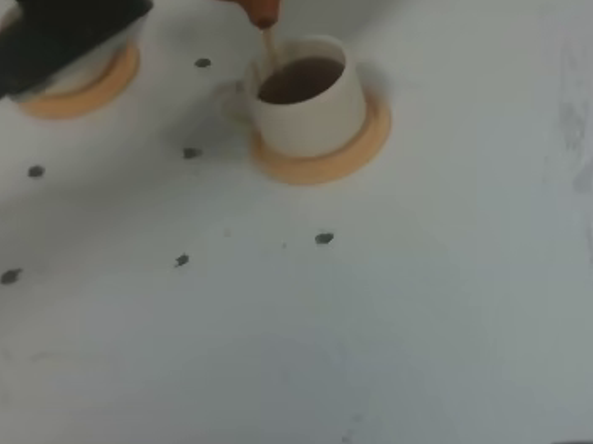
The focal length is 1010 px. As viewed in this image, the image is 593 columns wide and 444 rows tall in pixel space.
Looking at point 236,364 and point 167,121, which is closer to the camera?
point 236,364

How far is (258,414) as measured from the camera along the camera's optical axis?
1.386ft

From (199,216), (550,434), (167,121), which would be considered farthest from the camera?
(167,121)

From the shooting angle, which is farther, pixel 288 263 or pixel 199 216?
pixel 199 216

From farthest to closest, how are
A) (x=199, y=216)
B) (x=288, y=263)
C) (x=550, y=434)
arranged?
(x=199, y=216)
(x=288, y=263)
(x=550, y=434)

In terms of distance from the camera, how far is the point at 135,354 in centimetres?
46.1

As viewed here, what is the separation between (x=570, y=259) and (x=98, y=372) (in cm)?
21.4

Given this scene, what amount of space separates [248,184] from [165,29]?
0.15m

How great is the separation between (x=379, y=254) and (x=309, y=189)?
0.06 meters

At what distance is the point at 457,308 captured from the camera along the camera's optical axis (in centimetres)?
43.1

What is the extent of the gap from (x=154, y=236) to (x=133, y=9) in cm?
16.6

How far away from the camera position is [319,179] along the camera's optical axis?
1.649 feet

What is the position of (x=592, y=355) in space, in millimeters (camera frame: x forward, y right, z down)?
(398, 118, 53)

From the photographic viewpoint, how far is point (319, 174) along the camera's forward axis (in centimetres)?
50.2

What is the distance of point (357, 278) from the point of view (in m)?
0.46

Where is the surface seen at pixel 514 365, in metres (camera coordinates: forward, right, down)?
(0.404, 0.088, 0.058)

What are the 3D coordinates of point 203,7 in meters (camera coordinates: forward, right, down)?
(0.628, -0.057, -0.131)

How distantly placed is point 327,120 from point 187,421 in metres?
0.16

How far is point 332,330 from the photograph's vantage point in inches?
17.37

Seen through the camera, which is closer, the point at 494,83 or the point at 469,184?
the point at 469,184

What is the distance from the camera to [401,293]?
1.457 feet

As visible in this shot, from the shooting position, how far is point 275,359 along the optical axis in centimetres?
43.9

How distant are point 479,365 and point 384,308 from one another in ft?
0.17
